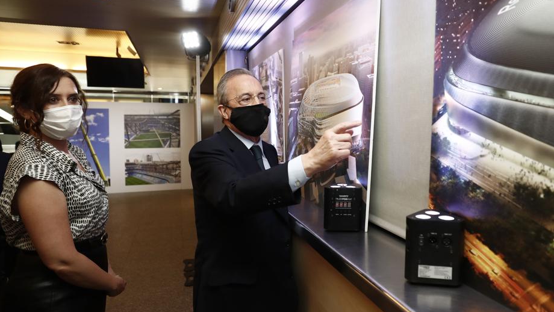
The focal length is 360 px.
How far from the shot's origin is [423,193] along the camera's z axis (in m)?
1.27

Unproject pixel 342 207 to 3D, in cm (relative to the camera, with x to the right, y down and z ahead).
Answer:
(29, 22, 155)

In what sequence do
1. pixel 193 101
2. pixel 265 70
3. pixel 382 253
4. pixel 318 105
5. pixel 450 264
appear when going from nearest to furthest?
pixel 450 264
pixel 382 253
pixel 318 105
pixel 265 70
pixel 193 101

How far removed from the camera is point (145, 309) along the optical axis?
3.35 metres

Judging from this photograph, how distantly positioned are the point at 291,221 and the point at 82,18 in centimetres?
517

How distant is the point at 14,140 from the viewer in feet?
30.6

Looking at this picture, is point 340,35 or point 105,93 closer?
point 340,35

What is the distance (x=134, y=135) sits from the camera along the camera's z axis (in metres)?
9.90

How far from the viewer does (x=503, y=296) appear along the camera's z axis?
35.2 inches

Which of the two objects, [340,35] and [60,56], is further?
[60,56]

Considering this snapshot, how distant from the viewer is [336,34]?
6.06 ft

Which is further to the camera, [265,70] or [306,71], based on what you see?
[265,70]

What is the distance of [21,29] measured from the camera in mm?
7495

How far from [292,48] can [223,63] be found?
2.50 metres

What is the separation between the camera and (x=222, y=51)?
4825mm

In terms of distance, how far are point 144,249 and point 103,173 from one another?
18.0 feet

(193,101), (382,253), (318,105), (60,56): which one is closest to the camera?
(382,253)

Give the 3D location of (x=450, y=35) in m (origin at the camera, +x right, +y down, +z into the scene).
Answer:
(0.54, -0.37, 1.10)

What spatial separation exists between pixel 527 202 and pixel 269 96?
253 cm

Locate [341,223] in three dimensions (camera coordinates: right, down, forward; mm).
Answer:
(281, 294, 1556)

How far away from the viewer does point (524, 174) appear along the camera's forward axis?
2.75 feet

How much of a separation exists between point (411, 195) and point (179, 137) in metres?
9.57

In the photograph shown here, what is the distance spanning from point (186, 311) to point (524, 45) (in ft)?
10.8
